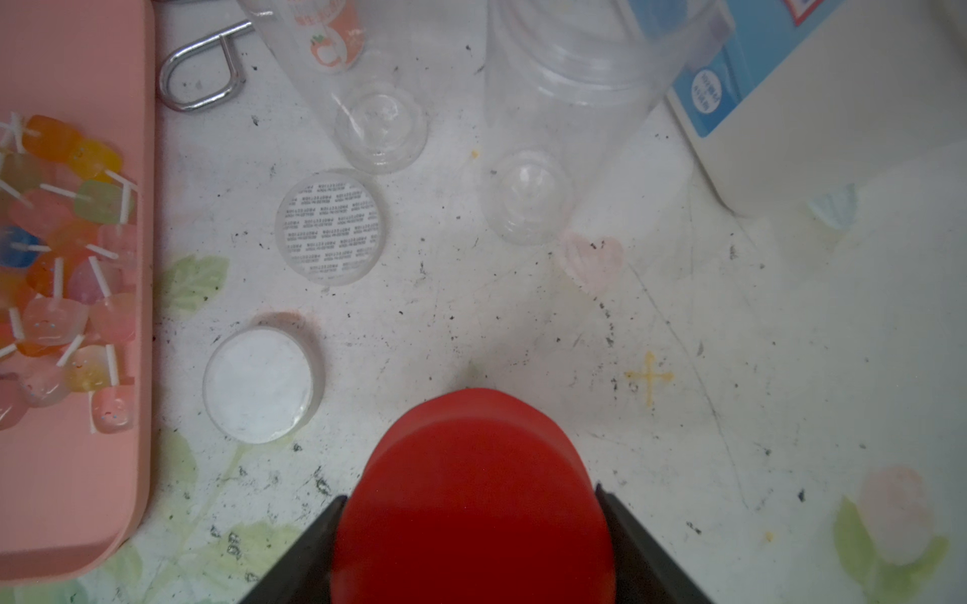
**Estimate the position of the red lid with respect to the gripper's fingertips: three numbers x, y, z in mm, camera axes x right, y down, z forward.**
(0, -10, -24)

